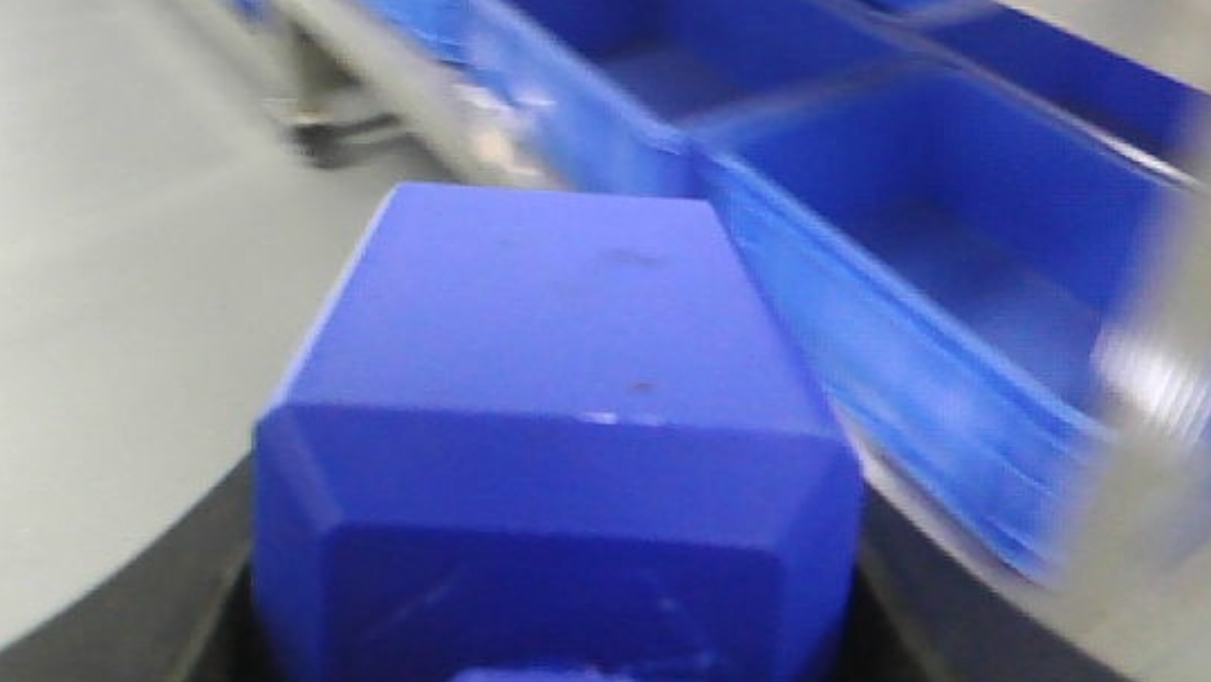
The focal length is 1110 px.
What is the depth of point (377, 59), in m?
1.477
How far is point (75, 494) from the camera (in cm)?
139.9
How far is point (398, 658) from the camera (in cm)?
8.6
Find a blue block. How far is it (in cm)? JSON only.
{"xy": [546, 440], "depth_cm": 8.8}
